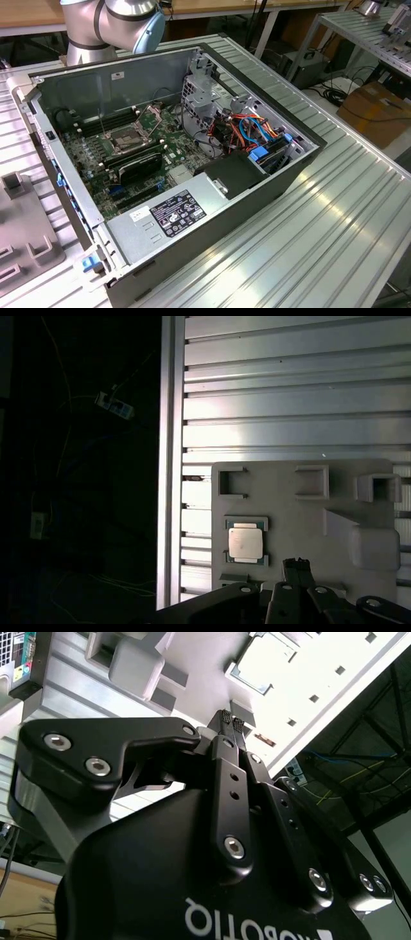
the bright square at (263, 664) depth (cm): 27
lens-to-point at (150, 652) distance (cm): 16
sensor-to-point at (215, 776) distance (cm): 10
3D dist the point at (124, 672) to the bright square at (263, 664) (cm): 17
viewer distance to the point at (163, 692) (cm): 31
the point at (320, 762) or the point at (328, 881) farther away: point at (320, 762)
distance from the point at (215, 776) to the point at (150, 652) (cm): 11
